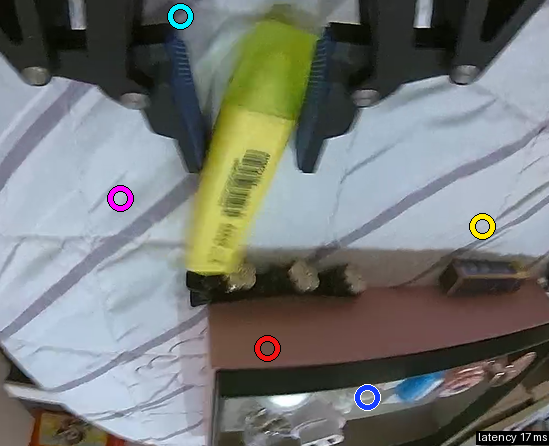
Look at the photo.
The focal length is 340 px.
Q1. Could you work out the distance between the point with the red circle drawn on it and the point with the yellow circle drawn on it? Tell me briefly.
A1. Somewhere around 13.9 centimeters.

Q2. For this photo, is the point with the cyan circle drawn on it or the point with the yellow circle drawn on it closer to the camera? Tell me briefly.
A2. The point with the cyan circle drawn on it, I think.

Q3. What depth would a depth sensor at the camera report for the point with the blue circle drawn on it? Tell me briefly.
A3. I'd say 15.8 centimeters.

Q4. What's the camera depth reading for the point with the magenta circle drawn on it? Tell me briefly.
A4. The point with the magenta circle drawn on it sits about 12.4 centimeters away.

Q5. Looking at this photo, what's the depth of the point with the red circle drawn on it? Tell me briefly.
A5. About 14.5 centimeters from the camera.

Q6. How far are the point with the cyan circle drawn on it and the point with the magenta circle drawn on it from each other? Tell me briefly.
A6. It's about 7.3 centimeters.

